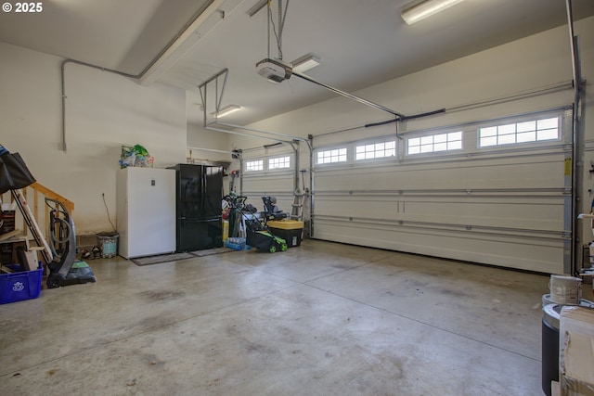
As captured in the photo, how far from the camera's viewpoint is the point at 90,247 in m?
5.05

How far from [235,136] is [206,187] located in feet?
16.5

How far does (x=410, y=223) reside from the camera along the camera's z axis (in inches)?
216

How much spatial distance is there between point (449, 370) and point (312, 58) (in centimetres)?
476

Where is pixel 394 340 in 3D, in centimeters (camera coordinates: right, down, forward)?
(81, 119, 222)

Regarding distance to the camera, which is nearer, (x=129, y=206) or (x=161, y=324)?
(x=161, y=324)

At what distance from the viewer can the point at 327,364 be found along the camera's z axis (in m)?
1.90

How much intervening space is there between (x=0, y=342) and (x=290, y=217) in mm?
5855

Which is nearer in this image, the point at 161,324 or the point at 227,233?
the point at 161,324

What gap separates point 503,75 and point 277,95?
15.0 feet

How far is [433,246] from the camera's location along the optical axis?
519 cm

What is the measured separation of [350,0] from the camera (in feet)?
11.1

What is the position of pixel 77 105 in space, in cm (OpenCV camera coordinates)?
(-413, -175, 503)

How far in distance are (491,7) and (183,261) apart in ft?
19.6

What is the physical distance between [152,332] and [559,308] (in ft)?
9.67

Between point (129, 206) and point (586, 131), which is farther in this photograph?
point (129, 206)

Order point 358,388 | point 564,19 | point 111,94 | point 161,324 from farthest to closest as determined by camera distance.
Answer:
point 111,94 > point 564,19 > point 161,324 > point 358,388

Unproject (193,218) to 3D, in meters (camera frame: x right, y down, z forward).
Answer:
(-2.11, 0.42, 5.46)

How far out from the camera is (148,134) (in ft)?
19.2

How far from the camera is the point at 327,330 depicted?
7.80ft

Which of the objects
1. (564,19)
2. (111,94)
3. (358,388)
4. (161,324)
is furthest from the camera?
(111,94)

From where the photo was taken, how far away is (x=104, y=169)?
534 centimetres

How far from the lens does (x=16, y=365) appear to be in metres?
1.85
